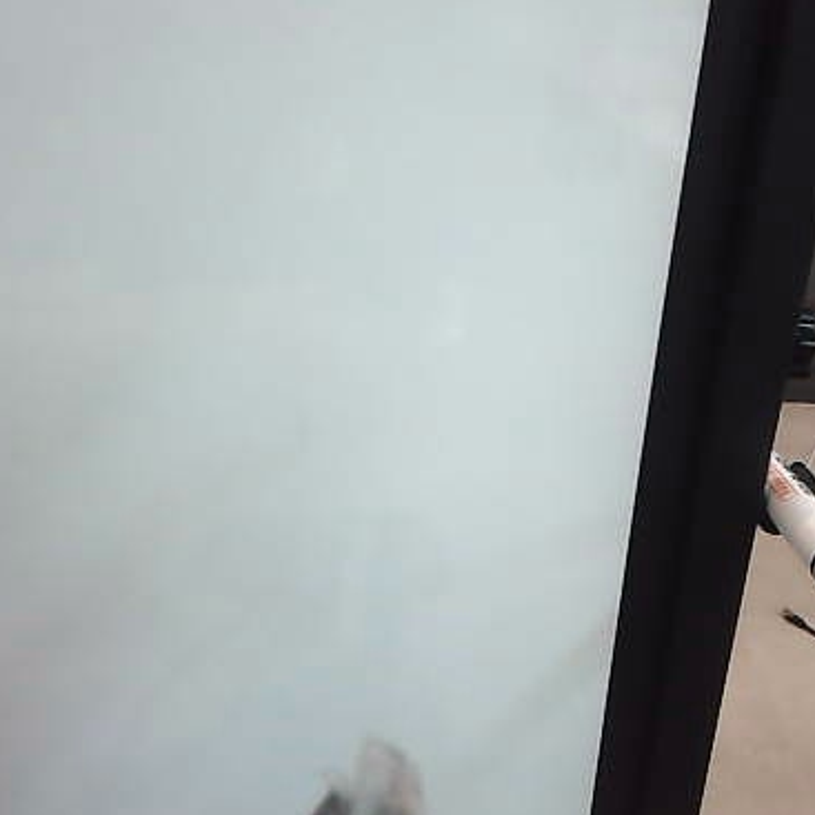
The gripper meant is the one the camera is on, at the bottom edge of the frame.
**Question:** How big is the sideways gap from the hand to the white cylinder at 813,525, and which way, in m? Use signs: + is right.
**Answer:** +0.109

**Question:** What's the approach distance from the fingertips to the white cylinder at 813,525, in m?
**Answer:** 0.168

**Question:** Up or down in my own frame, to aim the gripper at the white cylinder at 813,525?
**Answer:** down

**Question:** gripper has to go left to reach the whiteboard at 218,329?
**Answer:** Yep.

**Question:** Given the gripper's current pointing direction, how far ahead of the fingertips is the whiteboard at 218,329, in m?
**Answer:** 0.203

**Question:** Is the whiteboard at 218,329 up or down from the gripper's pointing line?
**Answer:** down

